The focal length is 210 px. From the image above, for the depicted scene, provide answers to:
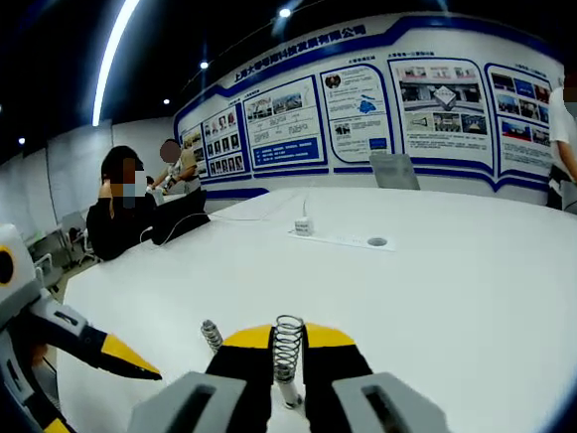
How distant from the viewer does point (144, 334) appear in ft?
0.671

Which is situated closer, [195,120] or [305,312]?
[305,312]

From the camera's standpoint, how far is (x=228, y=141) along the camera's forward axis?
10.168 feet

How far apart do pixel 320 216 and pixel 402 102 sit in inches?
68.75

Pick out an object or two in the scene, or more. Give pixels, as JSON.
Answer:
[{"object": "held spring", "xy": [287, 346]}]

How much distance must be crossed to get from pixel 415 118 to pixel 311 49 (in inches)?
55.35

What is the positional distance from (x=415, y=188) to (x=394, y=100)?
96.9 centimetres

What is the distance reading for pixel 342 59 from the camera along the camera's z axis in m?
1.709

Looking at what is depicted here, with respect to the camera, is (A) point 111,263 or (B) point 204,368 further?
(A) point 111,263

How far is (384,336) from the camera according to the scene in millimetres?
179

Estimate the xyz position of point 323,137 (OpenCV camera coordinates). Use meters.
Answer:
(0.386, -0.887, 2.201)

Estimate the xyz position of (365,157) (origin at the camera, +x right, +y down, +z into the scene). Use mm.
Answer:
(798, -618, 1999)

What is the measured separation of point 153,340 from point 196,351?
0.240ft

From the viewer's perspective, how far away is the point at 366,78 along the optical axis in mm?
1659

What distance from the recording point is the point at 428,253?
0.316 m

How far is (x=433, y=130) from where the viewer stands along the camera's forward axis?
1472 mm

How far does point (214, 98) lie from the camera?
3.005 meters

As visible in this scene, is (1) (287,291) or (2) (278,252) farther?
(2) (278,252)
